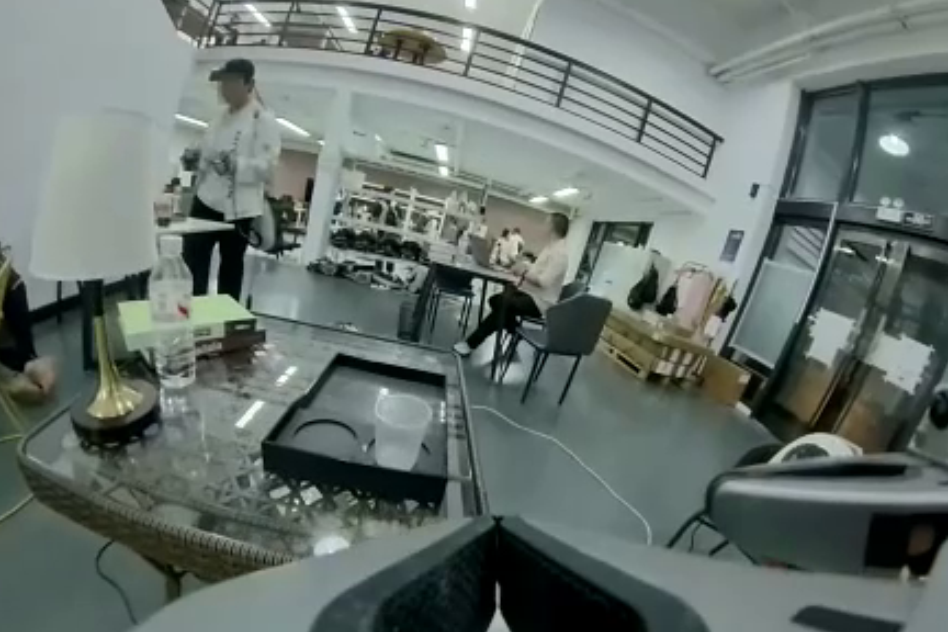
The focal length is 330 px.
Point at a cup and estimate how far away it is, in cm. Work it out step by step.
Position in the image: (396, 413)
Edge pixels: (403, 396), (403, 468)
Apparent size = 468 - 396 = 72 px
True size ~ 8.7 cm
Depth = focal length * true size / apparent size = 330 * 8.7 / 72 = 39.9 cm
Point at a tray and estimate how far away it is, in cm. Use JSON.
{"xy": [321, 439], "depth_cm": 39.0}
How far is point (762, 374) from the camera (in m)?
3.314
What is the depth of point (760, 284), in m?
3.424
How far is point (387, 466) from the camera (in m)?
0.376
